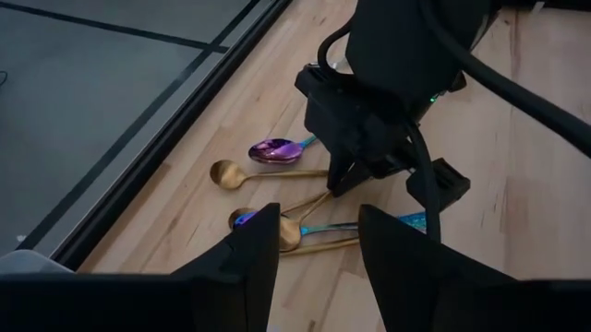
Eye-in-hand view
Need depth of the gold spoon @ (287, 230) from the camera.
approximately 31.0 cm
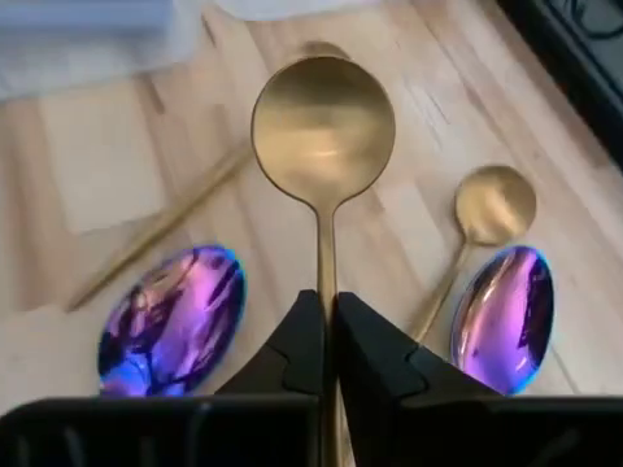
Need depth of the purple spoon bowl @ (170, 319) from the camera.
approximately 13.8 cm
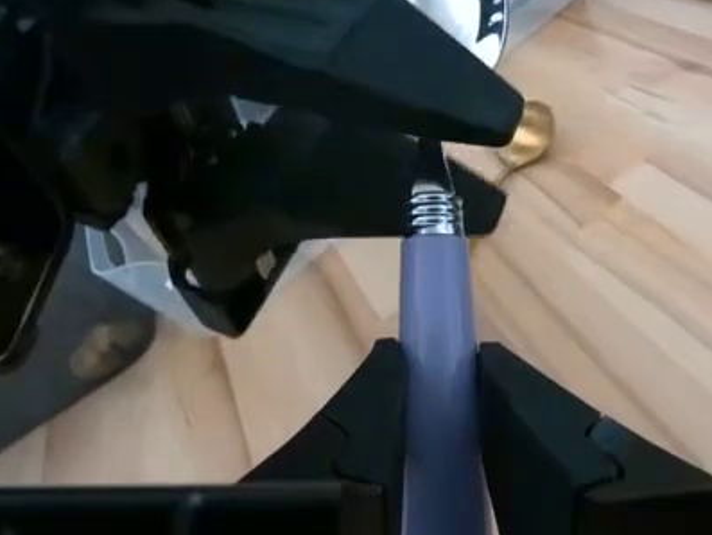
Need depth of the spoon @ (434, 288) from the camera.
approximately 10.9 cm
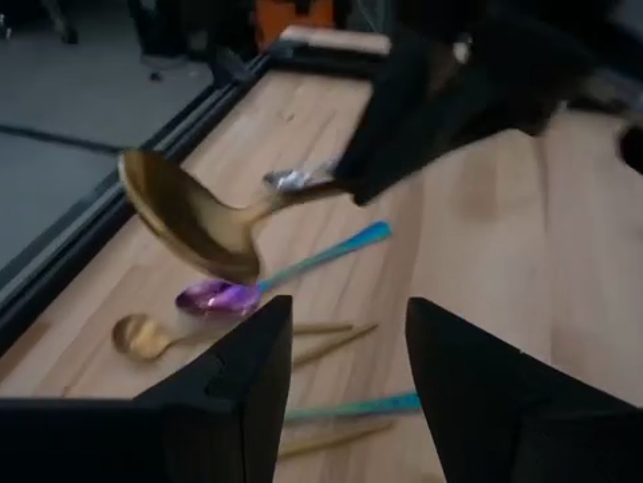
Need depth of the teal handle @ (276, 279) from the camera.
approximately 36.9 cm
